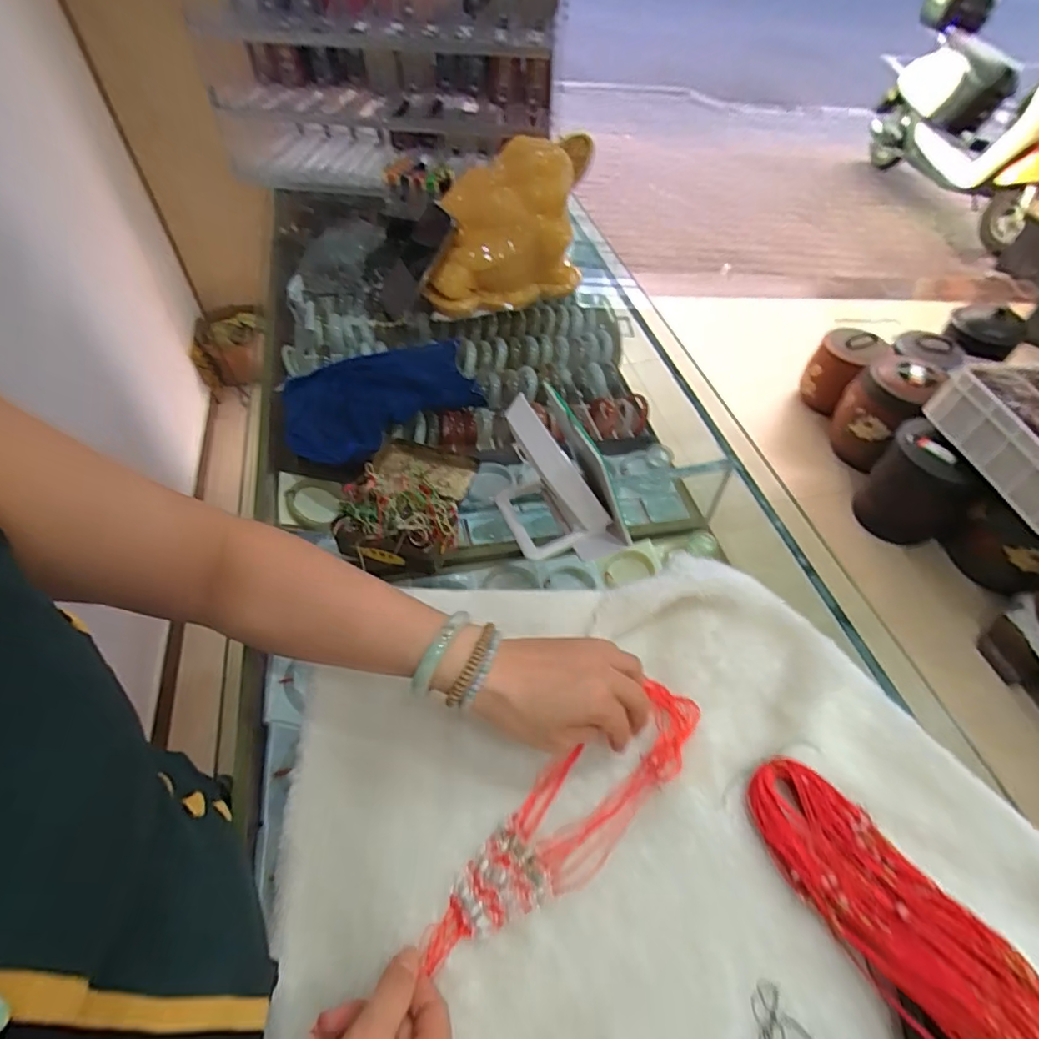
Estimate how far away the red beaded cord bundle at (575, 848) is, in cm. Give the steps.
Opposite edges: (671, 691), (428, 975)
Real size ≈ 27.4 cm
Size in pixels = √((671 − 428)² + (975 − 691)²) = 374 px
Focal length ≈ 560 px
Distance from the camera = focal length × real size / size in pixels = 560 × 27.4 / 374 = 41.0 cm
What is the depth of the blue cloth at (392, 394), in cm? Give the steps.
Opposite edges: (289, 450), (474, 381)
Real size ≈ 25.2 cm
Size in pixels = √((474 − 289)² + (450 − 381)²) = 197 px
Distance from the camera = focal length × real size / size in pixels = 560 × 25.2 / 197 = 71.6 cm
